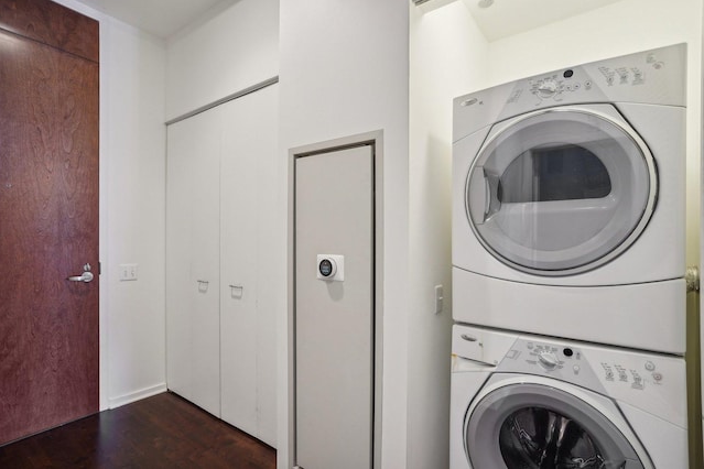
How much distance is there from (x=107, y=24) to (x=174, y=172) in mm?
1120

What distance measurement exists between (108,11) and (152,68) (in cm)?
42

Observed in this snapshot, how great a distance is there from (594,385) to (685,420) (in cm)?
21

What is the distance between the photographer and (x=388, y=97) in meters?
1.37

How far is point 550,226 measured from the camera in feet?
3.77

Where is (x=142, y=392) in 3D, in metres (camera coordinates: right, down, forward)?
(-1.62, 1.22, 2.67)

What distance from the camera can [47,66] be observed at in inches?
88.1

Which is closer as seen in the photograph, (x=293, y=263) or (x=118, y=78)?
(x=293, y=263)

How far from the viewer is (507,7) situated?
1.75 meters

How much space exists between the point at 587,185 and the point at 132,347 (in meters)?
3.05

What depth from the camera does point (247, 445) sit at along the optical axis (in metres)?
2.09

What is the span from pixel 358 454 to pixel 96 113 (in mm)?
2753

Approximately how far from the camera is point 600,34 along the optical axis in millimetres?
1705

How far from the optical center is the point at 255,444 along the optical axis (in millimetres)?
2106

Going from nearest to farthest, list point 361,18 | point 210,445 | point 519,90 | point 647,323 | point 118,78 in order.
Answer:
1. point 647,323
2. point 519,90
3. point 361,18
4. point 210,445
5. point 118,78

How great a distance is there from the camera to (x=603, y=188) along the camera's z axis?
1.08m

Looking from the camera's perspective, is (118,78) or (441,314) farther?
(118,78)

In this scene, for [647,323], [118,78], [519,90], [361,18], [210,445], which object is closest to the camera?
[647,323]

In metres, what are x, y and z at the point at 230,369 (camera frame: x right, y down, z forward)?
(-0.80, 0.89, 2.28)

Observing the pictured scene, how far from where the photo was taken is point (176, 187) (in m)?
2.72

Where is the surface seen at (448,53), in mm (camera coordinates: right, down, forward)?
(451, -844, 1610)

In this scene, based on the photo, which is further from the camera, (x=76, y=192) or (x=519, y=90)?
(x=76, y=192)

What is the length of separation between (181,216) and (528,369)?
8.26 feet
